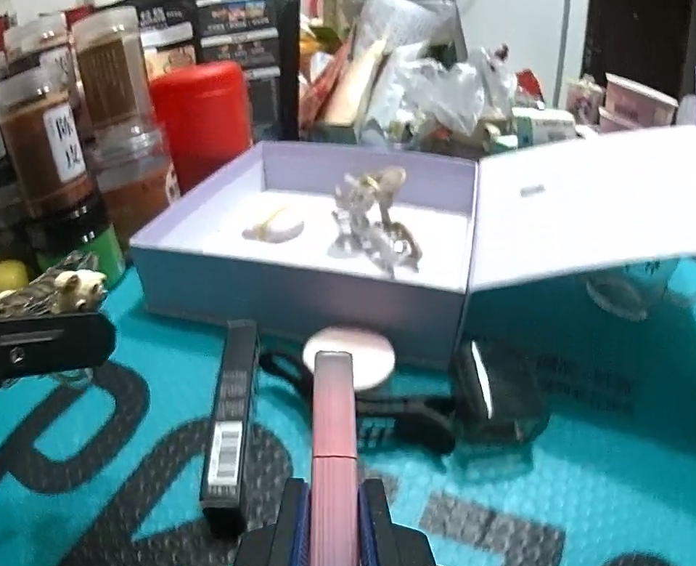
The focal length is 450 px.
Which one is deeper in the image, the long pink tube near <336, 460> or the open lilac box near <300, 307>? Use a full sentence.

Of the open lilac box near <300, 307> and the long pink tube near <336, 460>, the one with the larger depth is the open lilac box.

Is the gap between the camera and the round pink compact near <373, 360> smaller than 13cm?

no

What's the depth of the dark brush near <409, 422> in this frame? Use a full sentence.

Relative to the camera, the dark brush near <409, 422> sits at a depth of 20.7cm.

